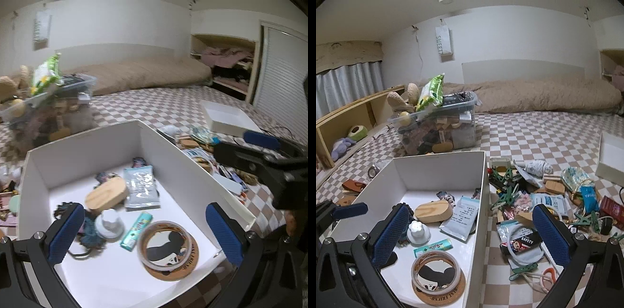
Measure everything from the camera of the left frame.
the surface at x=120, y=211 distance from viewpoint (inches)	10
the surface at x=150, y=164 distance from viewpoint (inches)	14
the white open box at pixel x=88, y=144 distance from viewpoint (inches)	12
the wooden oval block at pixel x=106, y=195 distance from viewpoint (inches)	10
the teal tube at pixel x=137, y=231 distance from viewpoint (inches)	9
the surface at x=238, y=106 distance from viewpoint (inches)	37
